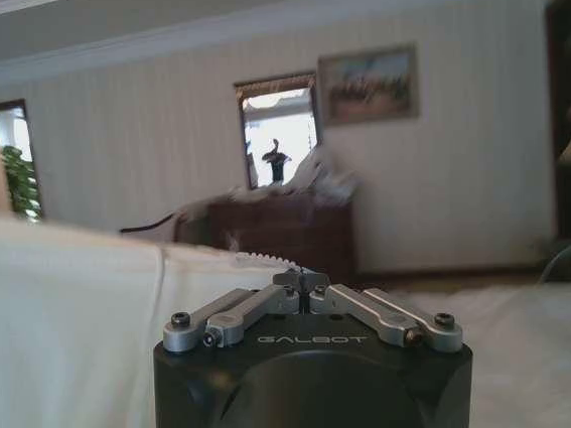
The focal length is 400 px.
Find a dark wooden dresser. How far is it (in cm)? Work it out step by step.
Location: (305, 232)
Endpoints: (208, 209), (354, 246)
Size in the image = √((354 − 208)² + (246 − 209)²) = 151 px
Actual size ≈ 120.4 cm
Distance = focal length × actual size / size in the image = 400 × 120.4 / 151 = 318.9 cm
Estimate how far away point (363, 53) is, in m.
3.31
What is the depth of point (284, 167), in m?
3.56
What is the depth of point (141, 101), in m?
3.82
